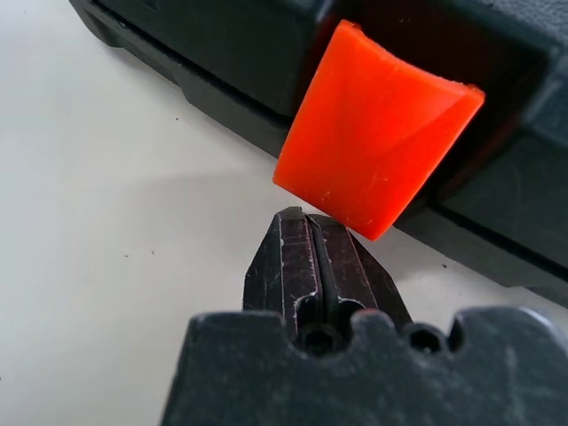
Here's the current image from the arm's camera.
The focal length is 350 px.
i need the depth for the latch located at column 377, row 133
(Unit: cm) approx. 6.1 cm
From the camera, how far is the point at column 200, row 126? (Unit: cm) approx. 12.1 cm
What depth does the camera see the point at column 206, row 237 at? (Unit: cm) approx. 10.8 cm
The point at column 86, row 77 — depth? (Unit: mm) approx. 126 mm
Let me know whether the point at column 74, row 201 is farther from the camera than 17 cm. no
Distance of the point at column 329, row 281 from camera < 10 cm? yes
